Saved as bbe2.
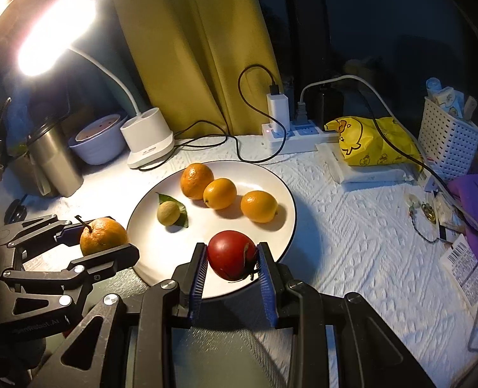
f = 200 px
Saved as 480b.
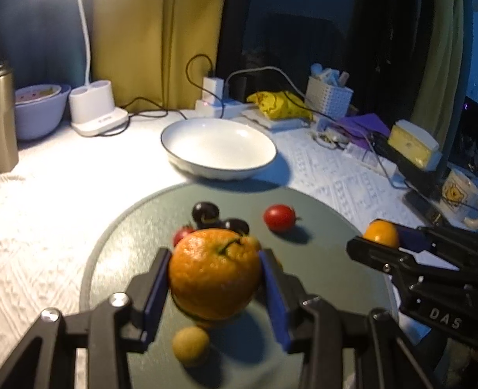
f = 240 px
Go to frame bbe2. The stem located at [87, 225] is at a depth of 4.6 in.
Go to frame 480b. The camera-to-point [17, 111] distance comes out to 9.1 in.
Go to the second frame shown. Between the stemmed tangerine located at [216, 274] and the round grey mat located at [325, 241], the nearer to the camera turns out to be the stemmed tangerine.
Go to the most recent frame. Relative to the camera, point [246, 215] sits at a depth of 10.7 in.
